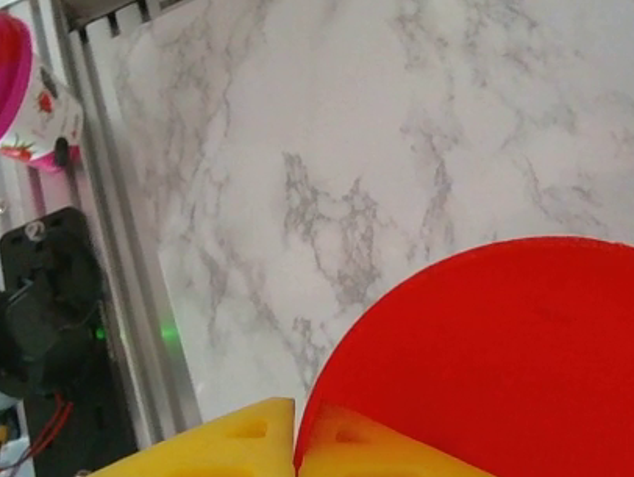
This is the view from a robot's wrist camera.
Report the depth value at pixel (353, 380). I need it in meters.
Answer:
Approximately 0.100 m.
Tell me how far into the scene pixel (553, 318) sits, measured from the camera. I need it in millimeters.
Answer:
About 104 mm from the camera.
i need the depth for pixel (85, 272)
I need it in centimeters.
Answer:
It's roughly 43.4 cm from the lens.
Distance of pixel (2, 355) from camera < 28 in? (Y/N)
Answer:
Y
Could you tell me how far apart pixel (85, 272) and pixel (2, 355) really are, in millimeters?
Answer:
The distance is about 133 mm.
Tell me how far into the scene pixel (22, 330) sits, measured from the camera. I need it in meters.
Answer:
0.313 m from the camera.
